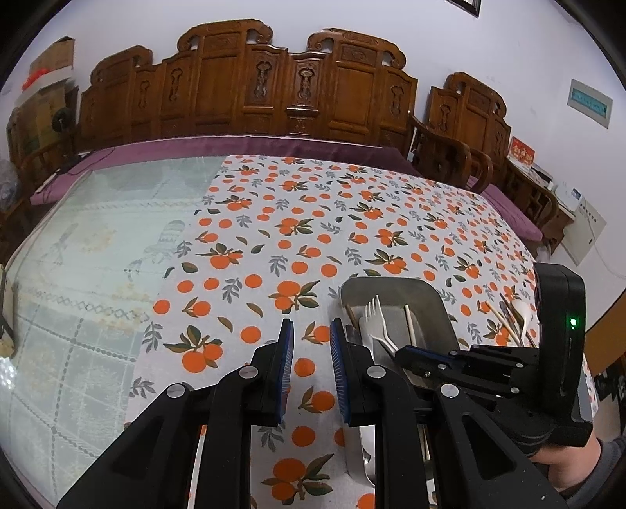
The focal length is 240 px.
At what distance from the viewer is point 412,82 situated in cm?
94.3

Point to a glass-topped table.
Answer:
[78, 251]

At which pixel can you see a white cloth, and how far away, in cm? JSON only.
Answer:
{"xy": [297, 219], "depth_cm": 39.9}

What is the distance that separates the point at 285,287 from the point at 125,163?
3.473 feet

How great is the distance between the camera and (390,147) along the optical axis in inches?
45.10

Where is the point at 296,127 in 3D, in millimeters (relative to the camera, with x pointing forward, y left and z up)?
(1069, 79, 703)

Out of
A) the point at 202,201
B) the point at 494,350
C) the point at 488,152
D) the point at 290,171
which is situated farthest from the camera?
the point at 488,152

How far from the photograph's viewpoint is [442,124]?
42.47 inches

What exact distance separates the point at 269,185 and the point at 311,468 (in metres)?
0.48

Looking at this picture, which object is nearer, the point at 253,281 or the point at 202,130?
the point at 253,281

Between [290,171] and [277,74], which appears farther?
[277,74]

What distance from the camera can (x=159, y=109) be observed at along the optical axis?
0.91 m

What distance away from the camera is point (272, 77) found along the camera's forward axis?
0.92 metres

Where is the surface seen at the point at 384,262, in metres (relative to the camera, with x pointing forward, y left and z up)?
(0.355, -0.110, 0.006)

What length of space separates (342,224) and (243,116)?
999mm

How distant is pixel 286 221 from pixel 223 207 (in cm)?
11.8

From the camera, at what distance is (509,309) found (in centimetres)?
32.2

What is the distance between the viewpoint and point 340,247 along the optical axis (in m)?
0.36

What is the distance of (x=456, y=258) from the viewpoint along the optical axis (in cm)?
39.2
